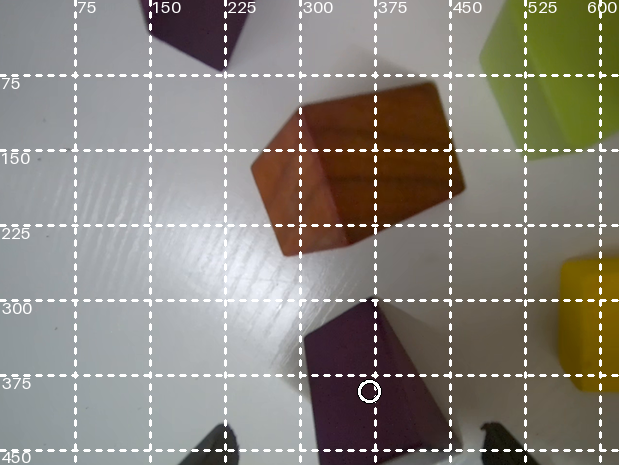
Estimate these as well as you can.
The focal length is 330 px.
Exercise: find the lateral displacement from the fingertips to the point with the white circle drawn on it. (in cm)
0.4 cm right
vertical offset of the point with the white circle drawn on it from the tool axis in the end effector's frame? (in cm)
1.5 cm up
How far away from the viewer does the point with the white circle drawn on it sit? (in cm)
9.3 cm
